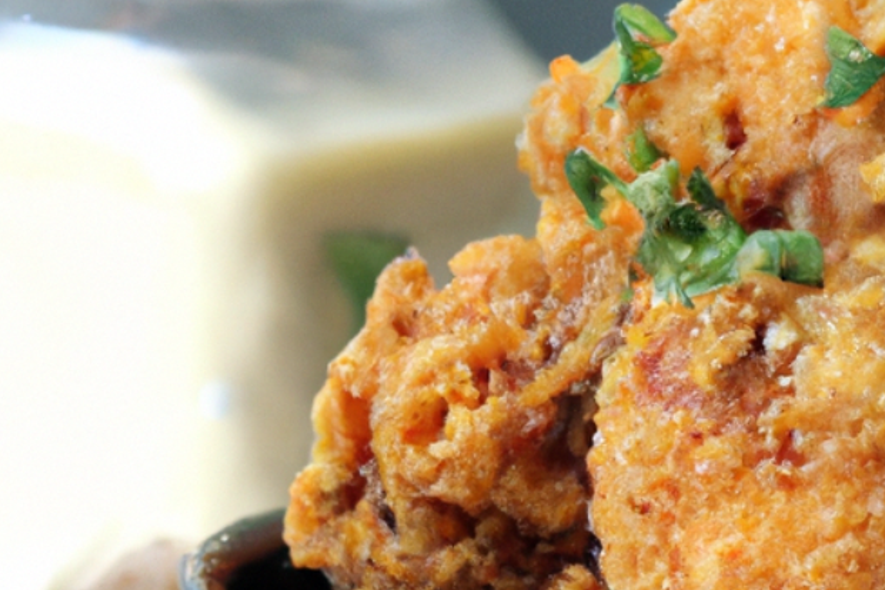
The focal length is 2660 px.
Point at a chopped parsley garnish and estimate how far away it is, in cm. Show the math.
Pixel: (693, 232)
Endpoints: (564, 172), (818, 285)
Apparent size = √((818 - 564)² + (285 - 172)²) = 278 px
Real size ≈ 3.2 cm
Distance from the camera = focal length × real size / apparent size = 2660 × 3.2 / 278 = 30.6 cm
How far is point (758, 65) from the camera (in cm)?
31.4
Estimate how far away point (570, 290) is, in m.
0.337
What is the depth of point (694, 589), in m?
0.296
